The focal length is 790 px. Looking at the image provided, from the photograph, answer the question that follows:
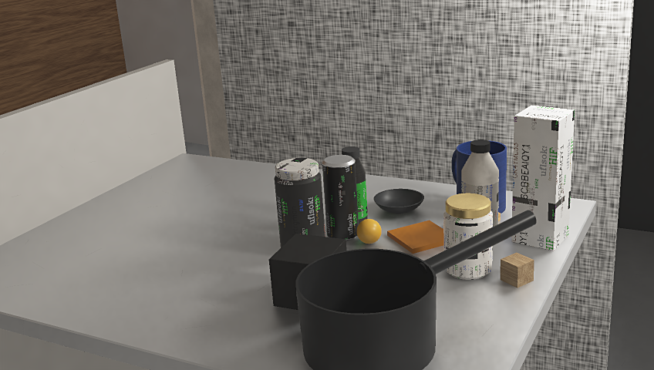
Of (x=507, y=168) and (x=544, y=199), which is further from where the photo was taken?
(x=507, y=168)

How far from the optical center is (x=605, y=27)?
1.465m

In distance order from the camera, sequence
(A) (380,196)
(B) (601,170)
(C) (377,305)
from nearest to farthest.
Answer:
(C) (377,305)
(A) (380,196)
(B) (601,170)

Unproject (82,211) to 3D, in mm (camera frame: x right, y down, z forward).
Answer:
(-460, 50, 1481)

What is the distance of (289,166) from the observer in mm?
1205

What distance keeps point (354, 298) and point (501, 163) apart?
413 millimetres

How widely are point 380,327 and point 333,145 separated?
98.5cm

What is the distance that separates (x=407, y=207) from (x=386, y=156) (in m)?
0.440

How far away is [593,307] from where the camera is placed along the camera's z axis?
166.9cm

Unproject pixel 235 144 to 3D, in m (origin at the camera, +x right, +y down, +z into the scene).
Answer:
(-0.228, -0.101, 1.964)

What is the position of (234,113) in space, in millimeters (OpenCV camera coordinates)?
(-228, -175, 1933)

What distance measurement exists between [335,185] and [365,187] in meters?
0.090

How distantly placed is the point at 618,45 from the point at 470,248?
2.230ft

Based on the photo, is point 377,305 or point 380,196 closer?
point 377,305

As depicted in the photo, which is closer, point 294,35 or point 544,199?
point 544,199

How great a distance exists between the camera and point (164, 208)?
1.469 metres

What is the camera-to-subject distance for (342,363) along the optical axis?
0.905 m

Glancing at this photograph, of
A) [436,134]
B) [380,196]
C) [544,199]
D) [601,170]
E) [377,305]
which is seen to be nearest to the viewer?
[377,305]

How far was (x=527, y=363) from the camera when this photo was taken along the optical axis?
179.1 cm

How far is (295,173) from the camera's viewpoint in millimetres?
1183

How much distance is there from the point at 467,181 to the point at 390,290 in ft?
0.917

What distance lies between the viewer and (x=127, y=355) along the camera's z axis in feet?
3.381

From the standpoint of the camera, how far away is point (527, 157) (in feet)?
3.861
